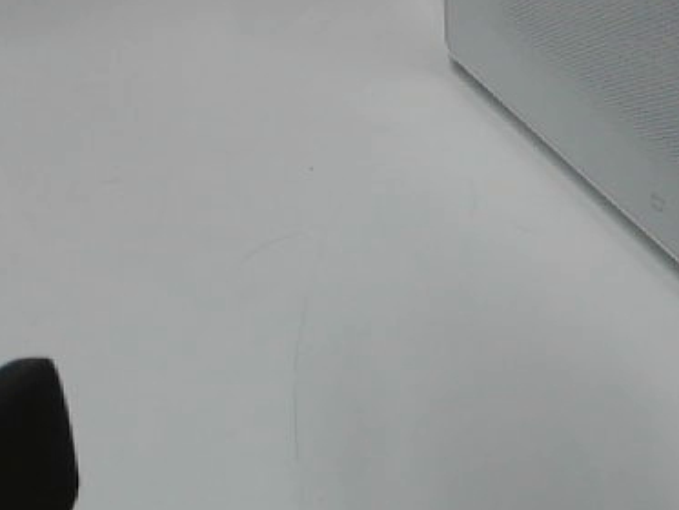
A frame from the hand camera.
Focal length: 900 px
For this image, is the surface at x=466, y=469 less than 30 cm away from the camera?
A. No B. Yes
A

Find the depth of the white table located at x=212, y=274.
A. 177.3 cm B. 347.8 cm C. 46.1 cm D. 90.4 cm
C

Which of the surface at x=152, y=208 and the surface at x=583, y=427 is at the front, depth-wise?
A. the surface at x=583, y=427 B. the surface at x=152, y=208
A

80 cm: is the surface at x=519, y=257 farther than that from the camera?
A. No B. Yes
A

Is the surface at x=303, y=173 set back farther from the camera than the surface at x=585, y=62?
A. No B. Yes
B

